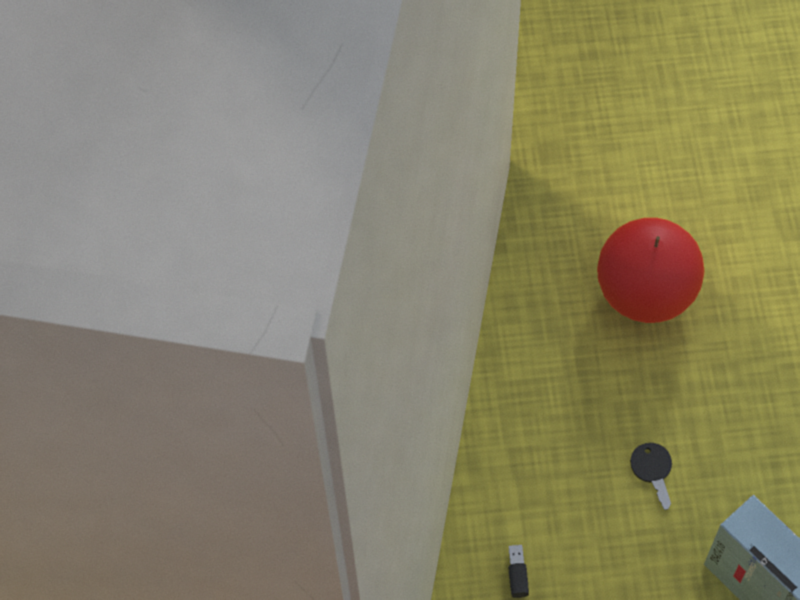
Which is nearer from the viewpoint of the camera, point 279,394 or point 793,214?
point 279,394

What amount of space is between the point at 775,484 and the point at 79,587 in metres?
0.555

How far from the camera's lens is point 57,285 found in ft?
1.389

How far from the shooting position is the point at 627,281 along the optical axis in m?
1.062

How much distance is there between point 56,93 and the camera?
17.77 inches

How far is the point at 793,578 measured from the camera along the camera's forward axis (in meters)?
0.950

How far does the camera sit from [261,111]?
447mm

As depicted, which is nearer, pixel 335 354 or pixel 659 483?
pixel 335 354

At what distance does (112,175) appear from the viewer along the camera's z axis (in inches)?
17.28

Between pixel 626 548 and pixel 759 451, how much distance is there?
10.9 centimetres

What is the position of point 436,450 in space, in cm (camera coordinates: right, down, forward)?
(1.9, 7.8, 87.2)

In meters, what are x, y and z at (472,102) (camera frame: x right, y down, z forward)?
(0.033, -0.089, 0.760)

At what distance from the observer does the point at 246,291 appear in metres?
0.422

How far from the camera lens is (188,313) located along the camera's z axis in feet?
1.374

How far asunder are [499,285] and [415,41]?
0.620 m

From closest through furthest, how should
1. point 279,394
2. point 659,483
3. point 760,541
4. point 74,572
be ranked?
point 279,394 → point 74,572 → point 760,541 → point 659,483

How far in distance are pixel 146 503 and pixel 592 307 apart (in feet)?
2.050
